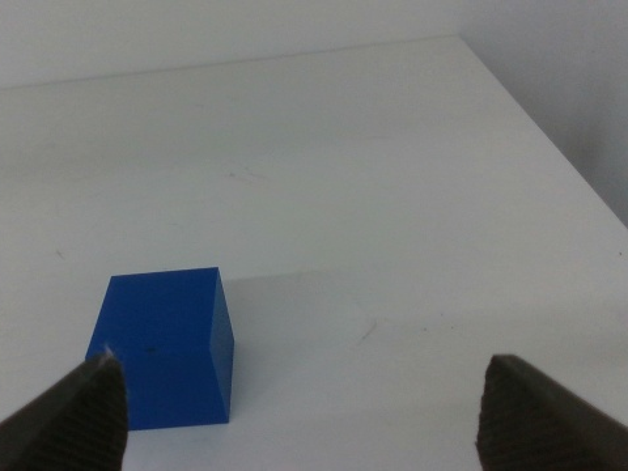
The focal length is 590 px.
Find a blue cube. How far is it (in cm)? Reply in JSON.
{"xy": [164, 329], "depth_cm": 25.0}
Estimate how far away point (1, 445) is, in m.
0.080
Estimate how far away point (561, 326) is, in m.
0.295
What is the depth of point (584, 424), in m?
0.088
